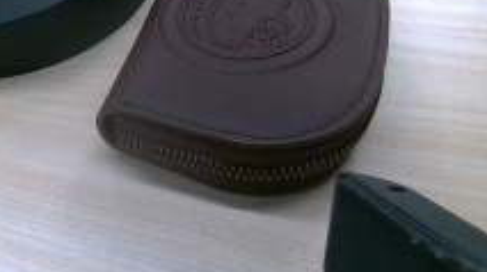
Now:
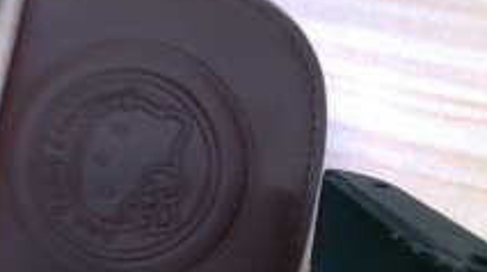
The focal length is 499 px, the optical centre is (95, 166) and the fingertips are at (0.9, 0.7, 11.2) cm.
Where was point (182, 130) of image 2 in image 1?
[285, 0]
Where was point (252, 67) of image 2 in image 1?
out of view
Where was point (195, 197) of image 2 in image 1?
[296, 31]
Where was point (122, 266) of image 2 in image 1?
[242, 62]
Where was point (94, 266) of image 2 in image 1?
[222, 62]
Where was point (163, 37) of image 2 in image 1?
out of view
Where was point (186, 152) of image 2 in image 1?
[288, 10]
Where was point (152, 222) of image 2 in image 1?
[265, 42]
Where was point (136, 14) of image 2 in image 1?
out of view
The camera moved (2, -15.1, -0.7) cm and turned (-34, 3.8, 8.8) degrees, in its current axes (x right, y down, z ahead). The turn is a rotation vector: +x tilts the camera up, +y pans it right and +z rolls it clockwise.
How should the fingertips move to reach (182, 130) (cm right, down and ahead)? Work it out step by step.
Match in image 1: (285, 0)
Lens distortion: small
Without the rotation = (285, 0) rotated by (34, -3.8, -8.8) degrees = (270, -517)
Parallax in y = -517 - 130 = -647 px
Pixels from centre = -517 - 166 = -683 px
Depth = (focal length * move down - pixels from centre * move ahead) / parallax = (499 * (-15.1) - (-683) * (-0.7)) / (-647) = (-7534.9 - 478.1) / (-647) = -8013 / (-647) = 12.4 cm
Right of the camera = (x - centre x) * depth / focal length = (182 - 95) * 12.4 / 499 = 2.2 cm
Down from the camera = (y - centre y) * depth / focal length = (130 - 166) * 12.4 / 499 = -0.9 cm
Offset = (right, down, depth) - fingertips = (2.2, -0.9, 12.4) - (0.9, 0.7, 11.2) = (1.3, -1.6, 1.2) cm
Would closing now pinch that exact spot? no
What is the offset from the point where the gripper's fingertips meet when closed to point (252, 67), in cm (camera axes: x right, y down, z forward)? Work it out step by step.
Match in image 1: out of view, so can't triangulate
Estimated depth ≈ 12.1 cm
Right of the camera = (x - centre x) * depth / focal length = (252 - 95) * 12.1 / 499 = 3.8 cm
Down from the camera = (y - centre y) * depth / focal length = (67 - 166) * 12.1 / 499 = -2.4 cm
Offset = (right, down, depth) - fingertips = (3.8, -2.4, 12.1) - (0.9, 0.7, 11.2) = (2.9, -3.1, 0.9) cm
Would closing now pinch that exact spot? no
